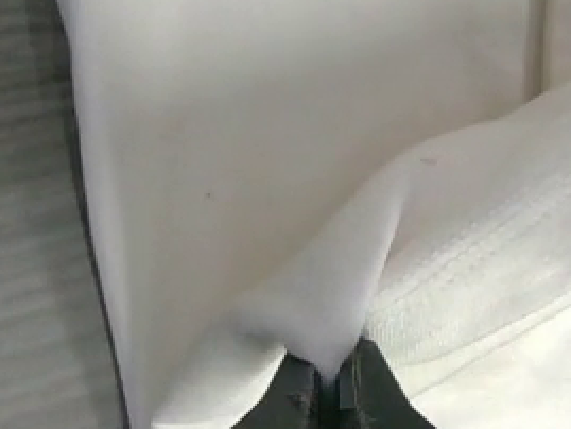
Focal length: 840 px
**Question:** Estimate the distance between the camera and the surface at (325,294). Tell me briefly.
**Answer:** Roughly 13.5 cm from the viewpoint.

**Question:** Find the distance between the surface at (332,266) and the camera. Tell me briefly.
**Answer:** 13.9 cm from the camera.

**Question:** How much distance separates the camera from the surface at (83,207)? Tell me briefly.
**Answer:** Looks like 19.9 cm.

